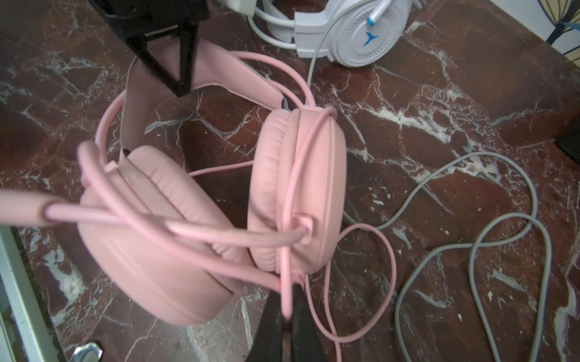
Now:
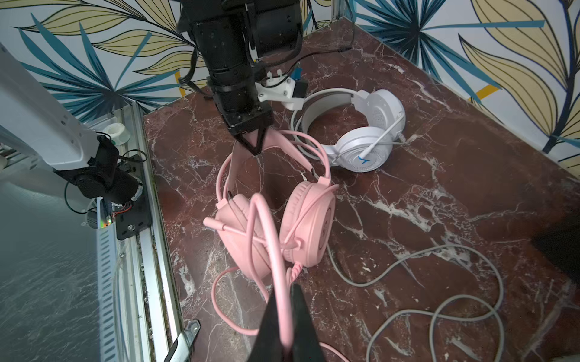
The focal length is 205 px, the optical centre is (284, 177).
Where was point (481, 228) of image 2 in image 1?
[504, 132]
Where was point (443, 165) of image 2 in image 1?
[453, 59]
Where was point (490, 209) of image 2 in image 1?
[510, 110]
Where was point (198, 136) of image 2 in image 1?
[64, 18]
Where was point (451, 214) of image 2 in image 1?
[471, 118]
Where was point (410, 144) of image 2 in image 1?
[411, 33]
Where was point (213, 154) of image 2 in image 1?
[100, 49]
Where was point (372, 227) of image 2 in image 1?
[378, 144]
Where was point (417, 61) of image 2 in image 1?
out of view
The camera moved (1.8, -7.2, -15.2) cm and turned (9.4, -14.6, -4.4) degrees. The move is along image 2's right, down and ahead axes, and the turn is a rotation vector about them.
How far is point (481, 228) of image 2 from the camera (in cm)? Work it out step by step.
Same point in image 1: (504, 132)
Lens distortion: small
Corrected for the turn = (504, 132) rotated by (-9.4, 14.6, 4.4) degrees = (659, 181)
Disparity in x = 659 - 481 = 178 px
Pixels from centre = 659 - 284 = 375 px
Depth = (focal length × move right - pixels from centre × move ahead) / disparity = (205 × 1.8 - 375 × (-15.2)) / 178 = (369 - (-5700)) / 178 = 6069 / 178 = 34.1 cm
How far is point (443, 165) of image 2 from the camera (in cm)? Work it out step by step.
Same point in image 1: (453, 59)
Lens distortion: small, but non-square pixels can throw off triangulation
Depth by eye ≈ 40.0 cm
